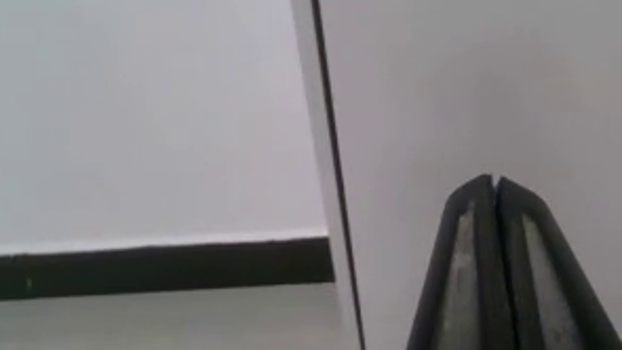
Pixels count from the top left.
**How far is the spot at pixel column 610, row 277 from me, looking through this camera? Round it. Answer in a sentence.**
I'd say 0.37 m.

**How far is the spot at pixel column 570, row 180 from me, looking through this camera? Round it. Answer in a sentence.**
I'd say 0.32 m.

**How far is the spot at pixel column 235, row 176 from me, looking through this camera? Round it. Answer in a sentence.**
I'd say 0.62 m.

**How far is the spot at pixel column 604, row 203 from me, looking through this camera? Round it. Answer in a sentence.**
I'd say 0.33 m.

**How far is the spot at pixel column 399, row 117 from me, looking through this camera? Round it. Answer in a sentence.**
I'd say 0.30 m.

**How far is the spot at pixel column 458, row 24 from me, looking through this camera? Round it. Answer in a sentence.**
I'd say 0.27 m.

**Please tell me the depth of the spot at pixel column 273, row 93 as seen from the camera. Round it. Tell me briefly.**
Approximately 0.57 m.

**Calculate the distance from the spot at pixel column 399, row 117 to the spot at pixel column 458, row 24. Round it. Tell me briefly.**
About 0.05 m.

